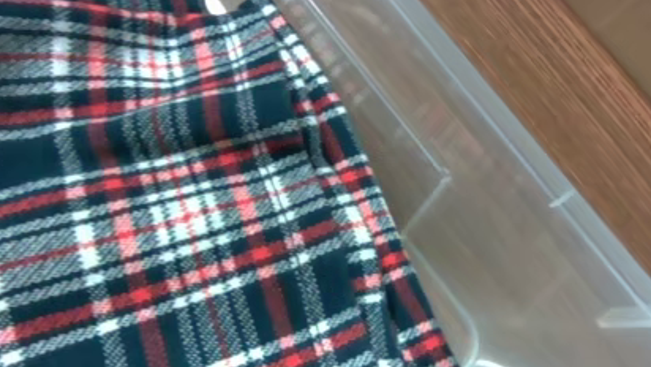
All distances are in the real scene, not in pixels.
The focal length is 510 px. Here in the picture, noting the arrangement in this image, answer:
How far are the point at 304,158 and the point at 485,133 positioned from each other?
14.6cm

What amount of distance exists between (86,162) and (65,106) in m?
0.023

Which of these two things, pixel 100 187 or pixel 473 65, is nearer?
pixel 100 187

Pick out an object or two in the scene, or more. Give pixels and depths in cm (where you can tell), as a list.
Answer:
- clear wall [523,255]
- cloth [111,223]: 16.4 cm

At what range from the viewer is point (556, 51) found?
0.305 m

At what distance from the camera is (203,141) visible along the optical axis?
181 millimetres

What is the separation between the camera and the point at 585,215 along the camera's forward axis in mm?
283

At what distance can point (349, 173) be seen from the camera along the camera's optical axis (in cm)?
19.1

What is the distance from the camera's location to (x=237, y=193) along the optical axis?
0.585 feet

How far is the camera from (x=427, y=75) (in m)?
0.298

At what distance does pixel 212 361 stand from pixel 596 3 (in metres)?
0.280

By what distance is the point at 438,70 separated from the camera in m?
0.299

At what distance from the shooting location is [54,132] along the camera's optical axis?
0.570 feet

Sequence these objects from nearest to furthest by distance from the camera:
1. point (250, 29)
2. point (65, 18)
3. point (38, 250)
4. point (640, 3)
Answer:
1. point (38, 250)
2. point (65, 18)
3. point (250, 29)
4. point (640, 3)

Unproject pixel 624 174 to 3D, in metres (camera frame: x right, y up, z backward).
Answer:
(0.170, 0.005, -0.289)

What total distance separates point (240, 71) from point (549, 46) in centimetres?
20.2

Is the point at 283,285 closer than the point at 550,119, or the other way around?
the point at 283,285

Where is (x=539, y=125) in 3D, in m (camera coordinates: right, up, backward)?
(0.122, 0.033, -0.294)
